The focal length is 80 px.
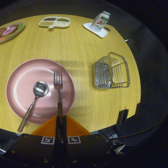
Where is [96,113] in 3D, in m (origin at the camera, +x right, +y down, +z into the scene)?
(0.050, 0.111, 0.243)

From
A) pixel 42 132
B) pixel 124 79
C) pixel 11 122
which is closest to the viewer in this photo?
pixel 42 132

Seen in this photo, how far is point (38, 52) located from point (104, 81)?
0.233 m

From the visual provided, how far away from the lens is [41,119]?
0.532 ft

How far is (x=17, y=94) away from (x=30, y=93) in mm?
40

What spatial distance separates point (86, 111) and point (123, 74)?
258mm

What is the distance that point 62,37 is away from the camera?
0.815 ft

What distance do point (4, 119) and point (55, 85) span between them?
22.6cm

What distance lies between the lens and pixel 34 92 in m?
0.172

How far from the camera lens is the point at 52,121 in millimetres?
108

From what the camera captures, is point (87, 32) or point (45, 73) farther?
point (87, 32)

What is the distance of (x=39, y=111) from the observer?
0.172 metres

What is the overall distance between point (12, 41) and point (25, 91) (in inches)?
10.63

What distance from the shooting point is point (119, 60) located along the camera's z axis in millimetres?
346

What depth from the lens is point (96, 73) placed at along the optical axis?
23.3 centimetres

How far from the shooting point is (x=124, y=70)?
343 mm

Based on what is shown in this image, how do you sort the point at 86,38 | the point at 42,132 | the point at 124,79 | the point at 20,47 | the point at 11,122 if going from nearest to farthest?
the point at 42,132 < the point at 11,122 < the point at 20,47 < the point at 86,38 < the point at 124,79

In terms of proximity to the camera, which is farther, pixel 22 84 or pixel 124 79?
pixel 124 79

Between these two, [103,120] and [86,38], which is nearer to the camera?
[103,120]

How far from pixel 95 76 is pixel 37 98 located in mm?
186

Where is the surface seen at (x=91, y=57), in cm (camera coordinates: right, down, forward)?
(3.2, -11.2, 27.5)

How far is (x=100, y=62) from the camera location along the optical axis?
8.87 inches

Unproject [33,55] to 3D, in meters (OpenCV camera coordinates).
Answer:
(-0.158, -0.111, 0.194)
